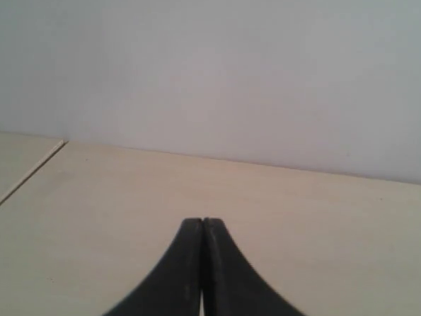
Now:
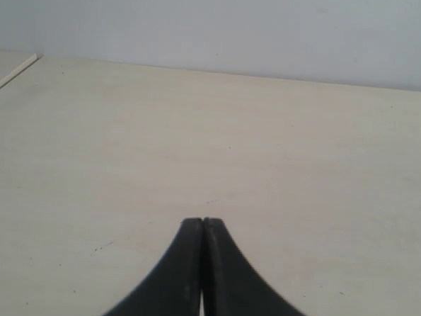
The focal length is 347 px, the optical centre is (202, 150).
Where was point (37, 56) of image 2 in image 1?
[63, 142]
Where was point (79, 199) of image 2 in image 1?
[105, 293]
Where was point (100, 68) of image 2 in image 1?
[120, 155]
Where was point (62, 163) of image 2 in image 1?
[89, 255]
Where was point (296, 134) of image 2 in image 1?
[296, 226]
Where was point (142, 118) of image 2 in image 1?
[159, 208]
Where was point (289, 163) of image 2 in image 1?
[290, 256]
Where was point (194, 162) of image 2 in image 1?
hidden
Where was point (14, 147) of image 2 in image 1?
[47, 238]
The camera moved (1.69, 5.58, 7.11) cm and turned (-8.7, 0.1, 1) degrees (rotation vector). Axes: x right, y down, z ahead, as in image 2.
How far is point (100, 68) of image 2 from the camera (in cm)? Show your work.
Same point in image 1: (120, 155)
Lens distortion: small
Without the rotation = (120, 155) rotated by (8.7, -0.1, -1) degrees = (118, 103)
Disparity in y = 103 - 68 = 35 px
Pixels from centre = 103 - 150 = -47 px
Depth = (focal length * move down - pixels from centre * move ahead) / disparity = (347 * 5.58 - (-47) * 7.11) / 35 = (1936.26 - (-334.17)) / 35 = 2270.43 / 35 = 64.9 cm
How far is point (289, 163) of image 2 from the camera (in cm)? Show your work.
Same point in image 1: (290, 256)
Lens distortion: small
Without the rotation = (290, 256) rotated by (8.7, -0.1, -1) degrees = (288, 199)
Disparity in y = 199 - 163 = 36 px
Pixels from centre = 199 - 150 = 49 px
Depth = (focal length * move down - pixels from centre * move ahead) / disparity = (347 * 5.58 - 49 * 7.11) / 36 = (1936.26 - 348.39) / 36 = 1587.87 / 36 = 44.1 cm
